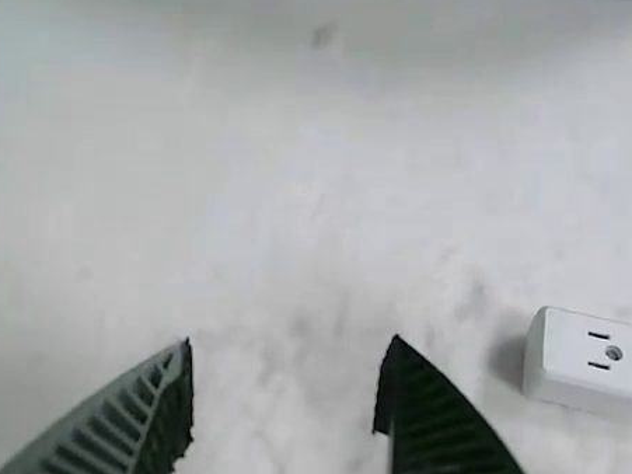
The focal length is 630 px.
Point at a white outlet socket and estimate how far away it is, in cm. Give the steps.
Position in the image: (600, 356)
Edges: (594, 411), (612, 322)
Span in the image = sqrt((612 - 594)^2 + (411 - 322)^2) = 91 px
Actual span: about 3.2 cm
Distance = focal length * actual span / span in the image = 630 * 3.2 / 91 = 22.2 cm
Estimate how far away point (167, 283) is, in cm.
28.1
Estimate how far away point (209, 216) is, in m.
0.302
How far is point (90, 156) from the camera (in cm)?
33.6
